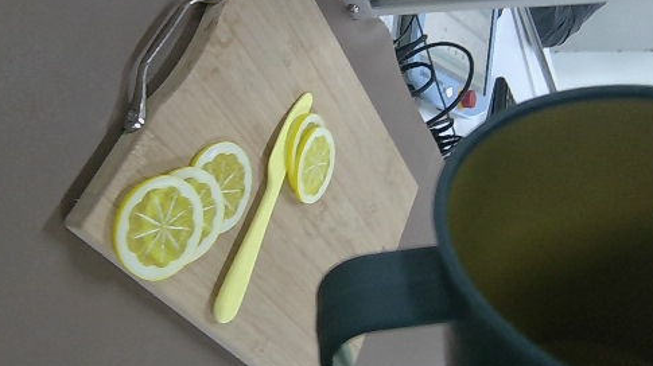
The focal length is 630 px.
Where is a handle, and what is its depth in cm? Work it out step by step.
Position in the image: (230, 296)
Endpoints: (219, 320), (282, 180)
Size in pixels = √((282 - 219)² + (320 - 180)²) = 154 px
True size ≈ 10.1 cm
Distance from the camera = focal length · true size / size in pixels = 630 · 10.1 / 154 = 41.3 cm
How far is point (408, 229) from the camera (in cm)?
66.8
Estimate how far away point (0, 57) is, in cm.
29.5
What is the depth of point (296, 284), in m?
0.474
